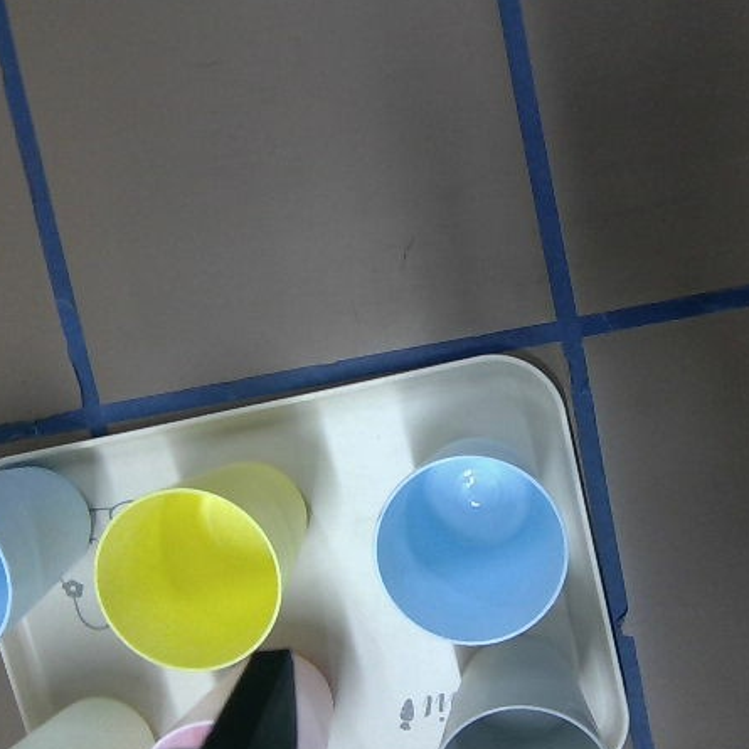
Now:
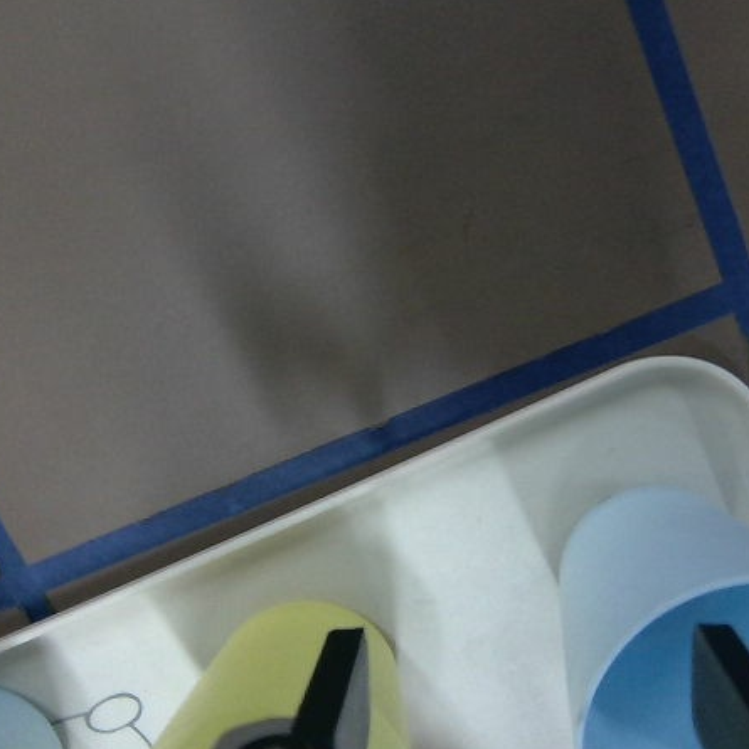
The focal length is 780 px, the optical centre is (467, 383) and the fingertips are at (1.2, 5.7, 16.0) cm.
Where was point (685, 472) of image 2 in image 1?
[515, 436]
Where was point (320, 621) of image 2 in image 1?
[265, 480]
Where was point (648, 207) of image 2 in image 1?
[518, 266]
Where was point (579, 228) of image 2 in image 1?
[473, 269]
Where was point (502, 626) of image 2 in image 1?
[379, 513]
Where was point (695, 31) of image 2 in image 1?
[562, 166]
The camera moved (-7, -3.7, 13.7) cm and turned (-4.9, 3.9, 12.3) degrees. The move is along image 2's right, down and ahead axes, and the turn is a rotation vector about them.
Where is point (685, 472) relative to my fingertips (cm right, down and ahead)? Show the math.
Match in image 1: (515, 436)
Lens distortion: small
Corrected for the turn = (515, 436) rotated by (4.9, -3.9, -12.3) degrees = (465, 364)
Disparity in x = 465 − 685 = -220 px
Pixels from centre = 465 − 467 = -2 px
Depth = (focal length × move right − pixels from centre × move ahead) / disparity = (780 × (-7) − (-2) × 13.7) / (-220) = (-5460 − (-27.4)) / (-220) = -5432.6 / (-220) = 24.7 cm
Right of the camera = (x − centre x) × depth / focal length = (685 − 467) × 24.7 / 780 = 6.9 cm
Down from the camera = (y − centre y) × depth / focal length = (472 − 383) × 24.7 / 780 = 2.8 cm
From the fingertips = (right, down, depth) − fingertips = (6.9, 2.8, 24.7) − (1.2, 5.7, 16.0) = (5.7, -2.9, 8.7) cm
Between the fingers? no
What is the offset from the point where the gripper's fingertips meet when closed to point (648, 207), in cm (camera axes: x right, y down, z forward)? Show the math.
Match in image 1: (518, 266)
Lens distortion: small
Corrected for the turn = (518, 266) rotated by (4.9, -3.9, -12.3) degrees = (432, 195)
Disparity in x = 432 − 648 = -216 px
Pixels from centre = 432 − 467 = -35 px
Depth = (focal length × move right − pixels from centre × move ahead) / disparity = (780 × (-7) − (-35) × 13.7) / (-216) = (-5460 − (-479.5)) / (-216) = -4980.5 / (-216) = 23.1 cm
Right of the camera = (x − centre x) × depth / focal length = (648 − 467) × 23.1 / 780 = 5.4 cm
Down from the camera = (y − centre y) × depth / focal length = (207 − 383) × 23.1 / 780 = -5.2 cm
From the fingertips = (right, down, depth) − fingertips = (5.4, -5.2, 23.1) − (1.2, 5.7, 16.0) = (4.2, -10.9, 7.1) cm
Between the fingers? no
